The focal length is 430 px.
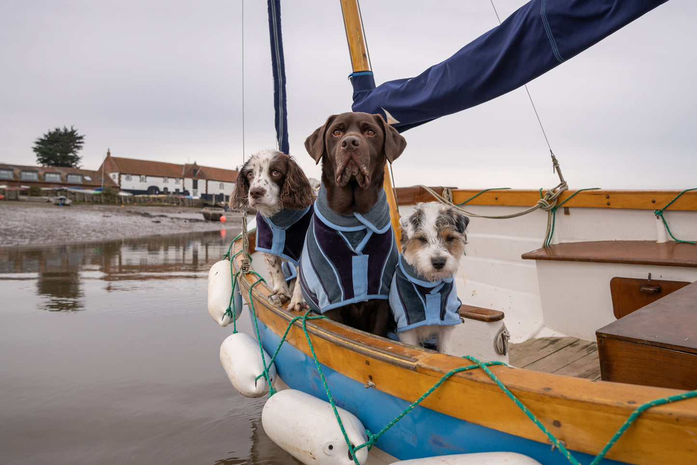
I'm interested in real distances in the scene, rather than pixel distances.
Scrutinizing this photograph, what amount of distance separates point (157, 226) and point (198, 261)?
1510cm

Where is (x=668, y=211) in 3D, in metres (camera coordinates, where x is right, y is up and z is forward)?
(3.15, 0.20, 4.28)

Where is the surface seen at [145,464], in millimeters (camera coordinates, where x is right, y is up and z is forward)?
(-1528, -1742, 3268)

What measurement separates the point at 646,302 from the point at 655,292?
0.45 ft

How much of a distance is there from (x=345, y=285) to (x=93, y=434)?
8.95ft

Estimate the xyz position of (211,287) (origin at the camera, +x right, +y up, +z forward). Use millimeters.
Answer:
(-1629, -651, 5184)

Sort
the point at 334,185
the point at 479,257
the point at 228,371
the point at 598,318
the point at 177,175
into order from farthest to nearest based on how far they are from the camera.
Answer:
the point at 177,175 > the point at 479,257 > the point at 598,318 > the point at 228,371 > the point at 334,185

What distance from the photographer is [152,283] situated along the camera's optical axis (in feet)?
33.2

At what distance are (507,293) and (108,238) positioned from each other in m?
21.2

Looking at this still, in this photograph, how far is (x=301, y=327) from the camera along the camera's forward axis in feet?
8.86

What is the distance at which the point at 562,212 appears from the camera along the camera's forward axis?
5.03 meters

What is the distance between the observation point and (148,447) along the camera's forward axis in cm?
349

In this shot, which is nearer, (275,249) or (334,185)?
(334,185)

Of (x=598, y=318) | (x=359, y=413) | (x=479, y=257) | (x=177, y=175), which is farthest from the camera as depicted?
(x=177, y=175)

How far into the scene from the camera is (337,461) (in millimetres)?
2119

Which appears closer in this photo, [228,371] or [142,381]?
[228,371]

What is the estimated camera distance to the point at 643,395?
4.33ft

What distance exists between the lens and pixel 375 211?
2.77 metres

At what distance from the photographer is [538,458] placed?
5.09 feet

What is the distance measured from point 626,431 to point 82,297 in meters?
9.40

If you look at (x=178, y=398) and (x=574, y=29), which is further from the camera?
(x=178, y=398)

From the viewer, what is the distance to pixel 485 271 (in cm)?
548

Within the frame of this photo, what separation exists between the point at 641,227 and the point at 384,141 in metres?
3.32
